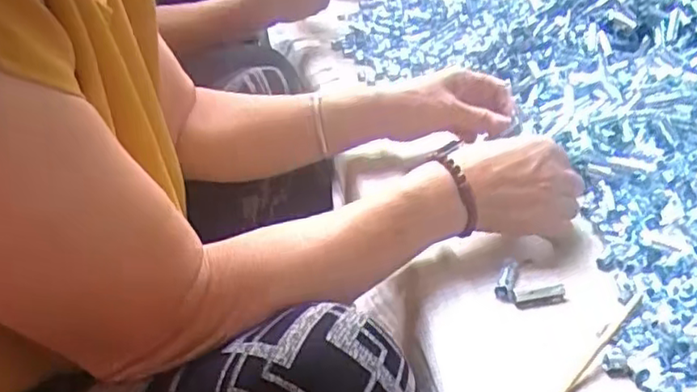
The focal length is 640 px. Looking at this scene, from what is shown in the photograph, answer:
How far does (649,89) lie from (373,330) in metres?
0.43

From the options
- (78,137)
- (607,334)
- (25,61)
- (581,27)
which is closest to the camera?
(25,61)

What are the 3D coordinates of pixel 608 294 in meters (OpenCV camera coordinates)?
(0.187, 0.071, 0.451)

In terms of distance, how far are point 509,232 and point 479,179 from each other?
0.191 feet

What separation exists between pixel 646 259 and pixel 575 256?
0.05m

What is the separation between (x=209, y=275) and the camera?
1.236ft

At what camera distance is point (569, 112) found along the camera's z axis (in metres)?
0.66

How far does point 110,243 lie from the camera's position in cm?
35.6

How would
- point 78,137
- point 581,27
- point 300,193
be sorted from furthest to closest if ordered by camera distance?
1. point 581,27
2. point 300,193
3. point 78,137

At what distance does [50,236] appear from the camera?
13.74 inches

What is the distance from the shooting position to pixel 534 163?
0.48 meters

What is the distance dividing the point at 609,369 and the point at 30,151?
0.35m

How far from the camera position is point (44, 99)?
0.991 feet

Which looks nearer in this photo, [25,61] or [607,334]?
[25,61]

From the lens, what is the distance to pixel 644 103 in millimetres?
610

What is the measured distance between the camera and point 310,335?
0.34m

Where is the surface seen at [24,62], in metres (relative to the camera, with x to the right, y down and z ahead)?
(-0.136, -0.056, 0.283)

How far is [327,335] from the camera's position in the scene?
341 mm

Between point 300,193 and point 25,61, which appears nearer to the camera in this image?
point 25,61

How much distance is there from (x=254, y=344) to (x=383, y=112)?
31.5cm

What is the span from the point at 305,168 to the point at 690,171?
35.8 cm

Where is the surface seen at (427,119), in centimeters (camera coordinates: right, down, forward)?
(7.6, -7.3, 61.6)
